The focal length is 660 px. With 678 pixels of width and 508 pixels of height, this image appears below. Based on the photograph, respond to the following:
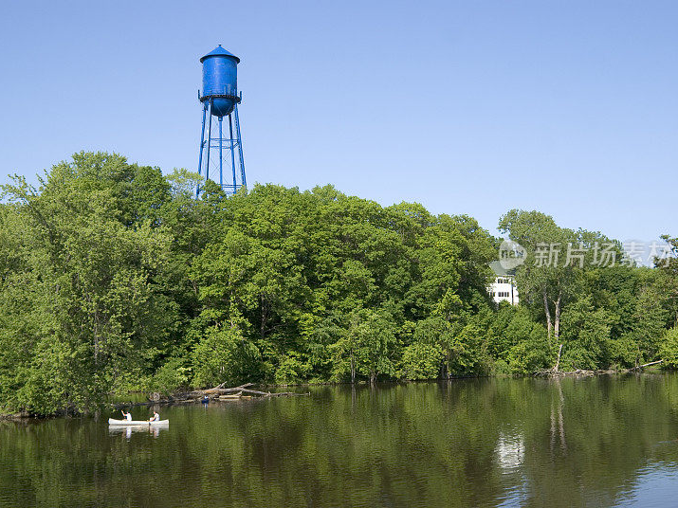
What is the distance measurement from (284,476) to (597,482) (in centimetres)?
1546

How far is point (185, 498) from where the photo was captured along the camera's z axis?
1176 inches

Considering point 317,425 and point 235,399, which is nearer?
point 317,425

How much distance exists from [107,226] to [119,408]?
18020 millimetres

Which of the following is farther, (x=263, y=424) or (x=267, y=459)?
(x=263, y=424)

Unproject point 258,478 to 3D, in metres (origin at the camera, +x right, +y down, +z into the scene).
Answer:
(-4.18, 11.62, 33.94)

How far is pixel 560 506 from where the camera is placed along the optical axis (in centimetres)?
2758

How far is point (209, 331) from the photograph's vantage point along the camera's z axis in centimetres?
7692

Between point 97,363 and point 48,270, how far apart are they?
8.62 metres

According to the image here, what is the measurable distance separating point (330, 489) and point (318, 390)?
1905 inches

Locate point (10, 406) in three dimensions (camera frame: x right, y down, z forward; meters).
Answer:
(-28.20, 13.08, 56.02)

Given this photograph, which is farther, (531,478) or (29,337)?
(29,337)

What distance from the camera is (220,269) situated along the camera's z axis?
258 ft

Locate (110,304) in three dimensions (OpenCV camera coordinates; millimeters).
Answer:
(-19165, 4256, 54771)

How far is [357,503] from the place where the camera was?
93.9 feet

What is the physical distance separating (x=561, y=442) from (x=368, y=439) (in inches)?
490

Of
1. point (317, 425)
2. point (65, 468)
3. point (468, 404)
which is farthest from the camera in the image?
point (468, 404)

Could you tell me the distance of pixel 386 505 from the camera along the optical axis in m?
28.2

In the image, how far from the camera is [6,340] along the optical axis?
54371 mm

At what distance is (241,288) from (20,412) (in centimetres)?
2920

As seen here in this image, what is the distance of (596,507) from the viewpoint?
89.6 feet

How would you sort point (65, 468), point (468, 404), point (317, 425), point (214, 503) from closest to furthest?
point (214, 503), point (65, 468), point (317, 425), point (468, 404)

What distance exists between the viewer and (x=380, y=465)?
3619 cm
